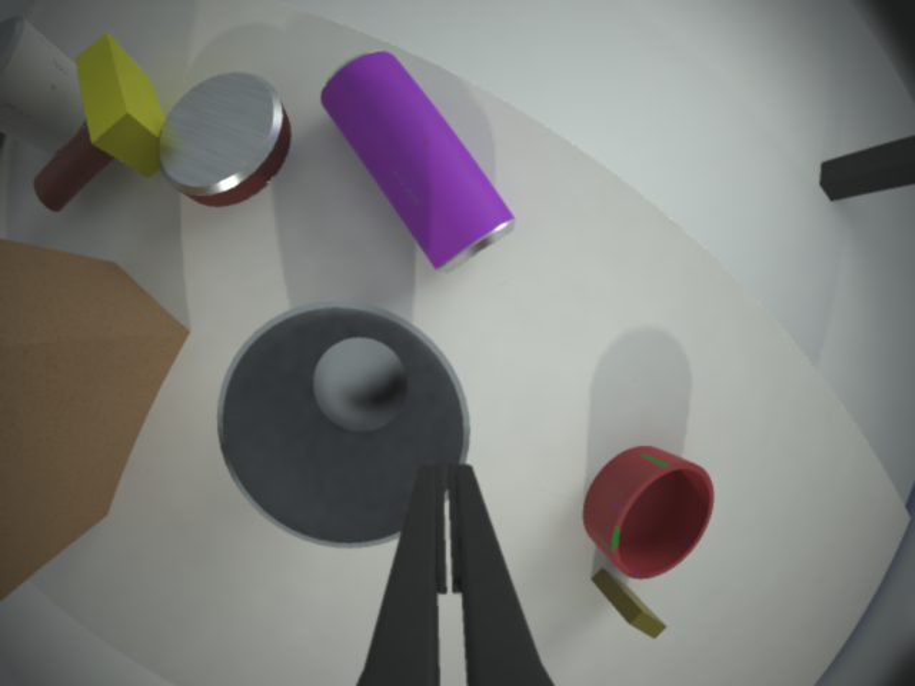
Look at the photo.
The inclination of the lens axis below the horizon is 80°.
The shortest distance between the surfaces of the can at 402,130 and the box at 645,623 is 25.8 centimeters.
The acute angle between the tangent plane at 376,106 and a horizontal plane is 17°.
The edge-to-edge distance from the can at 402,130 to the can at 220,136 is 2.3 centimeters.
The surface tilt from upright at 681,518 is 1°.
